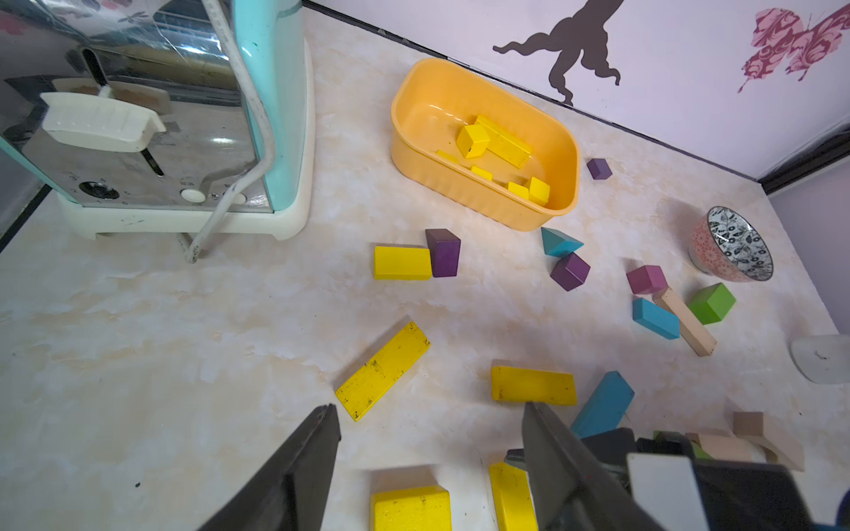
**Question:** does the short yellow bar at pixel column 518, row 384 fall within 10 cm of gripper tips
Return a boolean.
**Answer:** False

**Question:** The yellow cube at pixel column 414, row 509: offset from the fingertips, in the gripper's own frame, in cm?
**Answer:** 1 cm to the left; 17 cm down; 5 cm forward.

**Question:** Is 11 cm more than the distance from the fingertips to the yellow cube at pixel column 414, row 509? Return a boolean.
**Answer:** False

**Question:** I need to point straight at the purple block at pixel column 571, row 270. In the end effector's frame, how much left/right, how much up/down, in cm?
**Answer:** 17 cm to the right; 9 cm down.

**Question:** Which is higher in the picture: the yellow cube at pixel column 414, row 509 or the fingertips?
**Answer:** The fingertips.

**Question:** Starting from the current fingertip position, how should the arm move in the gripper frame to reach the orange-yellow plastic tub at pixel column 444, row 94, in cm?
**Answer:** 2 cm to the right; 9 cm up; 41 cm forward.

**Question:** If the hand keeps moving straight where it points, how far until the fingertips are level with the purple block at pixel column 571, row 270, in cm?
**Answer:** Roughly 25 cm.

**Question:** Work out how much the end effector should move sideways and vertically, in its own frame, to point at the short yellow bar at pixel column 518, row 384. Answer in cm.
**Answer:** 9 cm to the right; 15 cm down.

